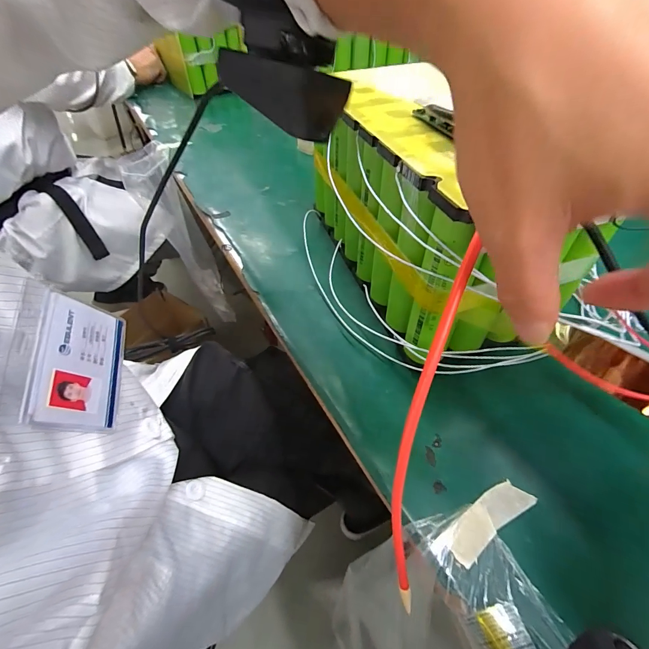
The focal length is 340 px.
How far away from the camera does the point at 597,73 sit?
8.4 cm

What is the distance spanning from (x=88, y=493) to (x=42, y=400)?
2.85 inches

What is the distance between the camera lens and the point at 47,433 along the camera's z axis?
0.223 m

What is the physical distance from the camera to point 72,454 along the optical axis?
0.237 metres

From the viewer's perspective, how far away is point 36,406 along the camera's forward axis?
0.216 metres

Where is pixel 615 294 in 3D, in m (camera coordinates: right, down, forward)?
(0.121, -0.012, 0.142)

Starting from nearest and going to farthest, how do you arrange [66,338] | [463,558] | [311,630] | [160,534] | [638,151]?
1. [638,151]
2. [463,558]
3. [66,338]
4. [160,534]
5. [311,630]

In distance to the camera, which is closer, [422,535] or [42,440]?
[422,535]

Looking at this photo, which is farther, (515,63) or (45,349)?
(45,349)

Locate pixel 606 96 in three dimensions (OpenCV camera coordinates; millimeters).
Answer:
(70, -57, 85)

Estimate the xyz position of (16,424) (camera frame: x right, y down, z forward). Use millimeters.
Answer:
(-184, 60, 204)

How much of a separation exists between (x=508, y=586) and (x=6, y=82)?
1.243 feet

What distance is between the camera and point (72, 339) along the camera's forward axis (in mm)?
251

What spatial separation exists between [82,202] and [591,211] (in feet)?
2.847

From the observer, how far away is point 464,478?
21.8 cm

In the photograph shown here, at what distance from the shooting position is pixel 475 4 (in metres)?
0.087

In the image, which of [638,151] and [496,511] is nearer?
[638,151]

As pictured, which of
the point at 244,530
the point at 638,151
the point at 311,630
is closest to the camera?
the point at 638,151

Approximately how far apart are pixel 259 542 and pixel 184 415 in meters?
0.162

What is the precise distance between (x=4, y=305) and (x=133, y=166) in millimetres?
513

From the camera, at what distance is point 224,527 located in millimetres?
343

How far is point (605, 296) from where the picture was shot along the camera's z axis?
0.145 meters

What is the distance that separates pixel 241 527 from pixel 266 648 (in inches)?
17.07
